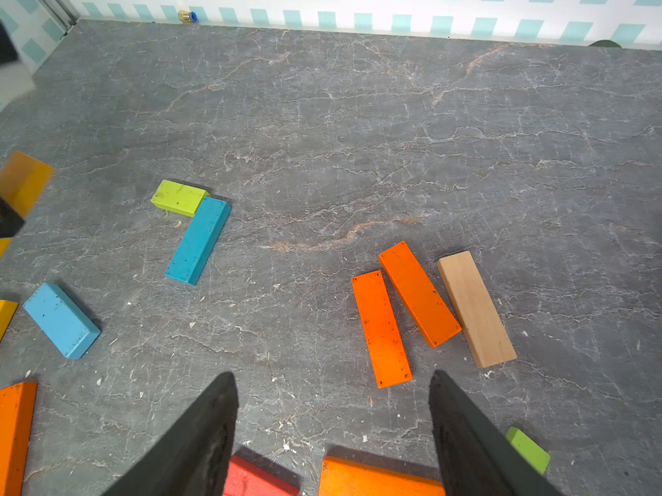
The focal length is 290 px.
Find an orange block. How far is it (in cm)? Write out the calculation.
Pixel: (390, 363)
Opposite edges: (364, 333), (396, 324)
Size in pixels = √((396 − 364)² + (333 − 324)²) = 33 px
True size ≈ 2.9 cm
Depth = focal length × true size ÷ size in pixels = 290 × 2.9 ÷ 33 = 25.5 cm
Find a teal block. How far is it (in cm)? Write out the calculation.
Pixel: (207, 223)
Opposite edges: (185, 234), (213, 247)
Size in pixels = √((213 − 185)² + (247 − 234)²) = 31 px
True size ≈ 3.4 cm
Depth = focal length × true size ÷ size in pixels = 290 × 3.4 ÷ 31 = 31.8 cm
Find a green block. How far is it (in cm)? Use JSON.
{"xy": [538, 455], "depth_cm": 20.7}
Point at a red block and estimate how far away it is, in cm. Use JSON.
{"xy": [250, 480], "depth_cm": 21.7}
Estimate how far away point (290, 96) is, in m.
0.405
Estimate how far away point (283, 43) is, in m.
0.457
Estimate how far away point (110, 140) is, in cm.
40.8
